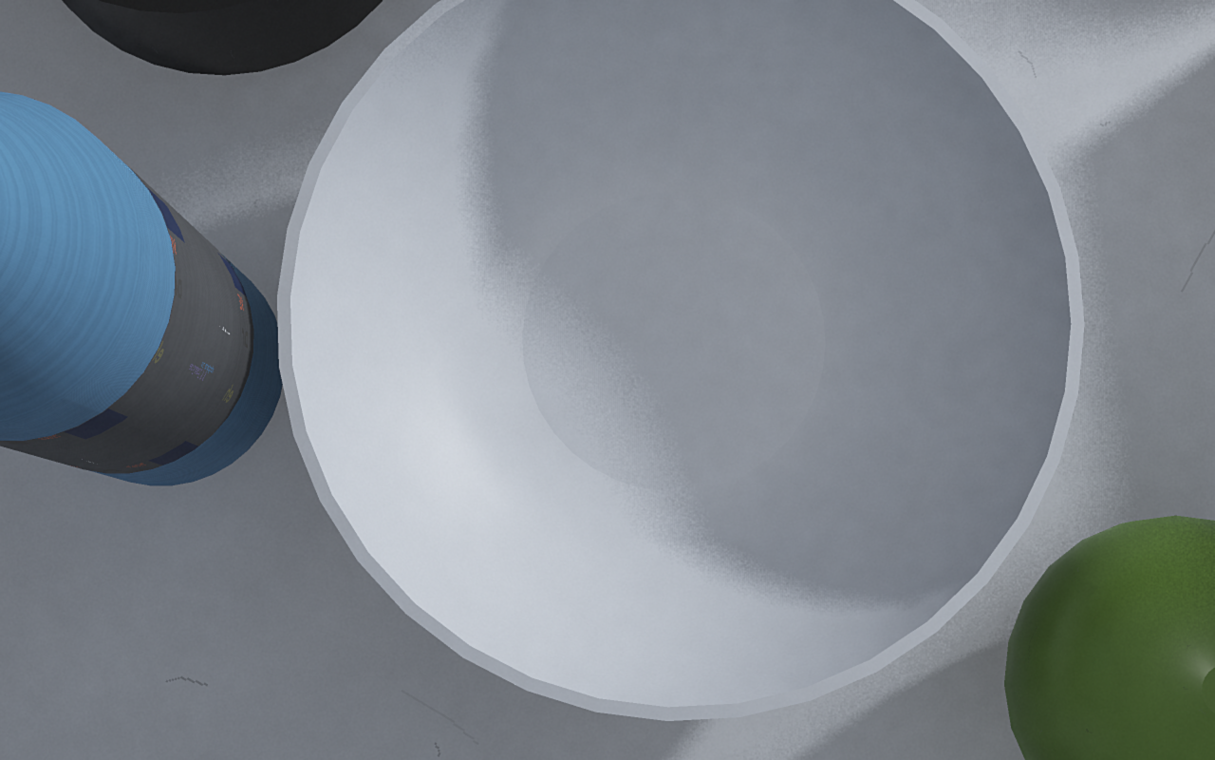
the spot at <124, 439> / the bowl at <680, 340> distance:
14 cm.
depth of the bowl at <680, 340>:
45 cm.
spatial distance the spot at <808, 282> to the spot at <1168, 367>:
9 cm.
the spot at <124, 439> distance from viewpoint:
37 cm.
